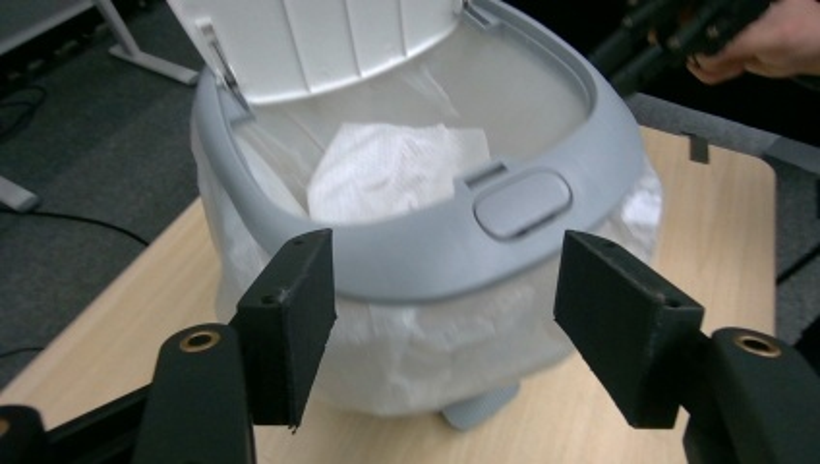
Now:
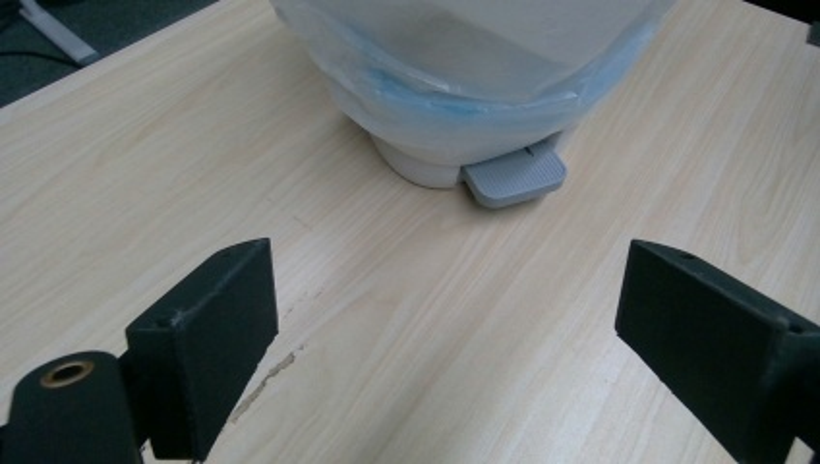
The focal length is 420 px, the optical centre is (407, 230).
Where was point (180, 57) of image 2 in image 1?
[148, 305]
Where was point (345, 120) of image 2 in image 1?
hidden
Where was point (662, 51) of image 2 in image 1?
hidden
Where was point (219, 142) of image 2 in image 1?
hidden
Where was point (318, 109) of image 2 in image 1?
hidden
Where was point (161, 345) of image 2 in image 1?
on the gripper
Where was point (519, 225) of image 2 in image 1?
[489, 430]
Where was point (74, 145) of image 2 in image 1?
hidden
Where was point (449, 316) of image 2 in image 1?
out of view
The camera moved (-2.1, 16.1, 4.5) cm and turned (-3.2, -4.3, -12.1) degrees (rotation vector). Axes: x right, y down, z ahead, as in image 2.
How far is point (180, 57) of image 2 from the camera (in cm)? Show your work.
In image 1: (148, 305)
Lens distortion: small
With the camera's turn undone = (148, 305) rotated by (3.2, 4.3, 12.1) degrees = (184, 229)
Parallax in y = 229 − 57 = 172 px
Pixels from centre = 229 − 230 = -1 px
Depth = (focal length × move down − pixels from centre × move ahead) / parallax = (420 × 16.1 − (-1) × 4.5) / 172 = (6762 − (-4.5)) / 172 = 6766.5 / 172 = 39.3 cm
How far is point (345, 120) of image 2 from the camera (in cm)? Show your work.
In image 1: hidden, so can't triangulate
Depth by eye ≈ 34.9 cm
